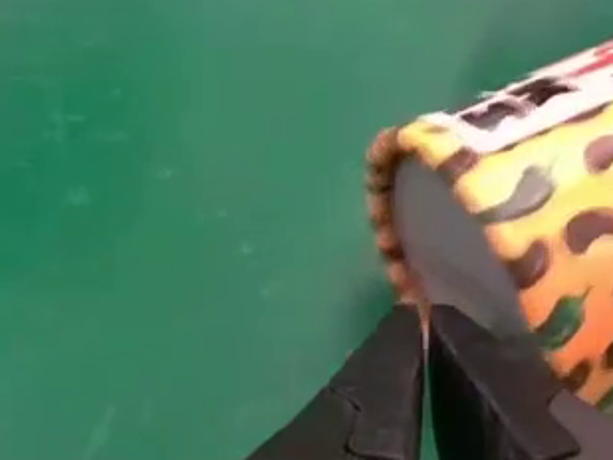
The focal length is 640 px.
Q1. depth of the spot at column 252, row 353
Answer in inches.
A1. 5.5 inches, roughly.

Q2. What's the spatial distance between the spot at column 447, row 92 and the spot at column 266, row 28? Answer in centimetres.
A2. I'd say 5.7 centimetres.

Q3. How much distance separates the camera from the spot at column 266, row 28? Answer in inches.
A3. About 7.6 inches.

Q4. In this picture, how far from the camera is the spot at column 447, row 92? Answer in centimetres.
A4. I'd estimate 17.8 centimetres.

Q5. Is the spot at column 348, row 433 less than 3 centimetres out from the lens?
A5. No.

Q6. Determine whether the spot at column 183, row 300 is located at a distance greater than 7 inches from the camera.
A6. No.

